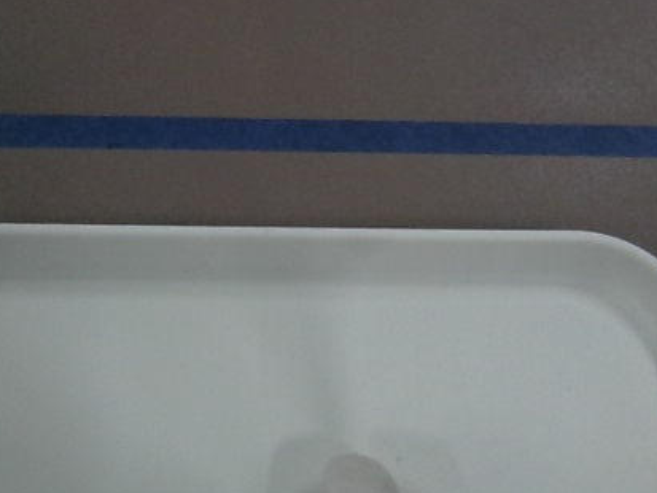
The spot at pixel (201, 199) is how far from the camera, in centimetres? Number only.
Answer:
20.1
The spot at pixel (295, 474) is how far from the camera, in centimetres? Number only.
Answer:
17.8
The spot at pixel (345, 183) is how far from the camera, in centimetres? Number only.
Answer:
20.6
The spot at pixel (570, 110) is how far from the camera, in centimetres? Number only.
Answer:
21.9
